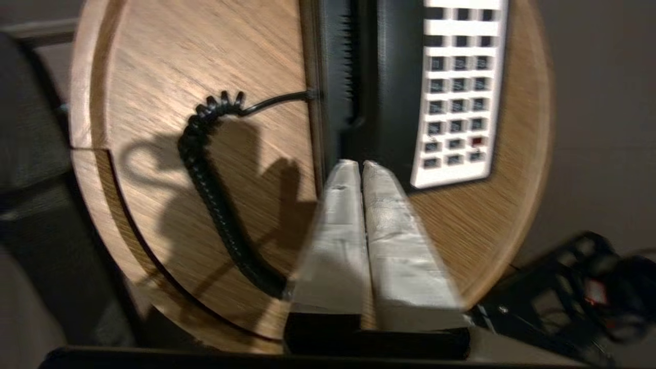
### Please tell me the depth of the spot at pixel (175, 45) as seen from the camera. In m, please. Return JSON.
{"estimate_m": 0.219}

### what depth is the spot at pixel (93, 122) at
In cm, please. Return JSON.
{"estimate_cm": 20.4}

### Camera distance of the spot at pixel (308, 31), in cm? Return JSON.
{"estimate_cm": 21.6}

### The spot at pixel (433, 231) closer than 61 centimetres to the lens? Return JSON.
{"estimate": true}

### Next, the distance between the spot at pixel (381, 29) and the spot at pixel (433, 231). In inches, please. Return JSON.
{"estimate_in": 7.5}

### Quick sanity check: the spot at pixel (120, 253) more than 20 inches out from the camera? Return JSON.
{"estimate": false}

